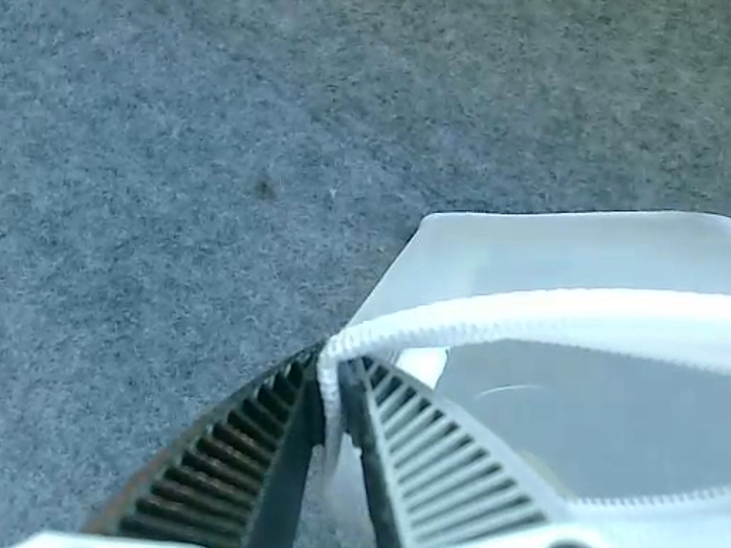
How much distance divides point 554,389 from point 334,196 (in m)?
0.138

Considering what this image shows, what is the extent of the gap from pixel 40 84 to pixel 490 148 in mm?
243

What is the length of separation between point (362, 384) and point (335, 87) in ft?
0.824

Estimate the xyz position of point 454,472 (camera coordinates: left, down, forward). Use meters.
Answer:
(-0.013, 0.029, 0.096)

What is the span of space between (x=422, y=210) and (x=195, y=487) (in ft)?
0.785

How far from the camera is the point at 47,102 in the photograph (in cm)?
34.0

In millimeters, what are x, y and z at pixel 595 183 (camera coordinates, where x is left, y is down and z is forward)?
(-115, -45, 323)

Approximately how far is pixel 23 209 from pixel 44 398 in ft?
0.320

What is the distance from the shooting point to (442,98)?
33.9 centimetres

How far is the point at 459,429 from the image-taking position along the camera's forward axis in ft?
0.344

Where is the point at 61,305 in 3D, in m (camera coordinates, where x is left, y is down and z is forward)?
(0.145, 0.015, 0.304)

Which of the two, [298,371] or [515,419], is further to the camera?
[515,419]

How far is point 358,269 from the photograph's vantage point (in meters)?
0.309

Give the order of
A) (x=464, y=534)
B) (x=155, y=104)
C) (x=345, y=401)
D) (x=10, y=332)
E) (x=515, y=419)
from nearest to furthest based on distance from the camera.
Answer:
(x=464, y=534) → (x=345, y=401) → (x=515, y=419) → (x=10, y=332) → (x=155, y=104)

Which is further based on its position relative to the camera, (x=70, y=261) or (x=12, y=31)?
(x=12, y=31)

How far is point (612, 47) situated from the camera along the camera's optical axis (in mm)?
349

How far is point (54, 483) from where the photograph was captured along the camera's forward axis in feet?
0.913

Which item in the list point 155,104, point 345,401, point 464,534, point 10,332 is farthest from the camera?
point 155,104

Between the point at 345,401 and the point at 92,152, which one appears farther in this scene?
the point at 92,152

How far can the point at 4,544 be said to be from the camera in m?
0.269

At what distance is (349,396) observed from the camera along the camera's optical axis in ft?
0.407

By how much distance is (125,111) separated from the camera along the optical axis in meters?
0.338

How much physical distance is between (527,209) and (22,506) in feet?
0.875
